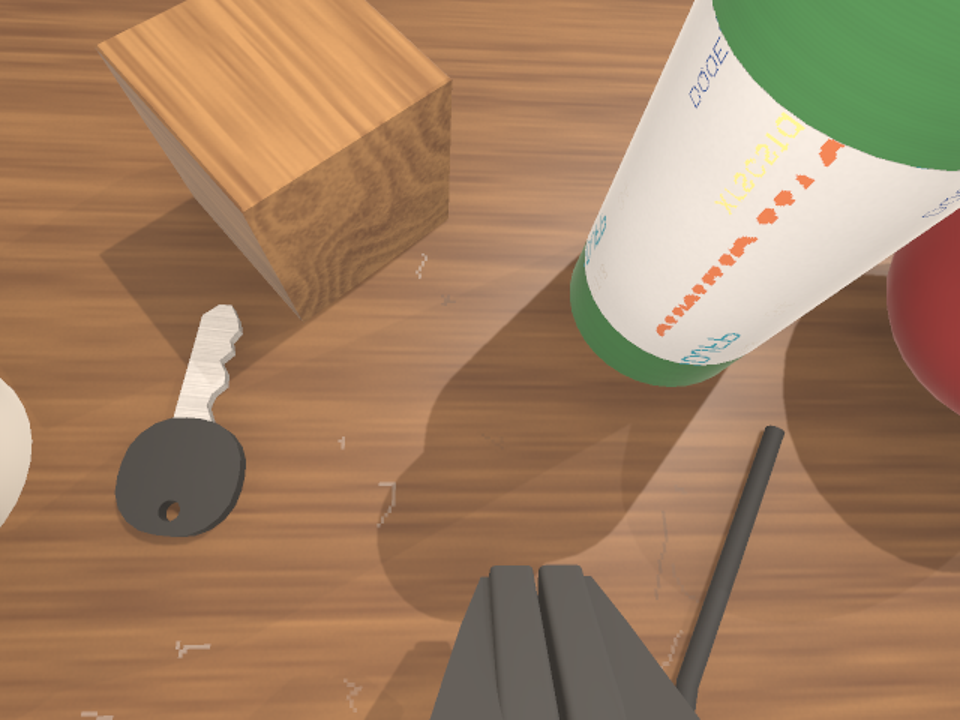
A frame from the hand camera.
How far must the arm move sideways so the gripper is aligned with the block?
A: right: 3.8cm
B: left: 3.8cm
B
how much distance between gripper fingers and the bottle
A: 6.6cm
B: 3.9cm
A
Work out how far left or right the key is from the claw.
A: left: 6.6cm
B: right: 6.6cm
A
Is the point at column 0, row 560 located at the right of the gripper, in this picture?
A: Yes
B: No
B
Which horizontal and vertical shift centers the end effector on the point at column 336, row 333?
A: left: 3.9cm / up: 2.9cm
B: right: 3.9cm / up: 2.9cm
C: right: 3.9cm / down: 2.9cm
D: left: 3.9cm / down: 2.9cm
A
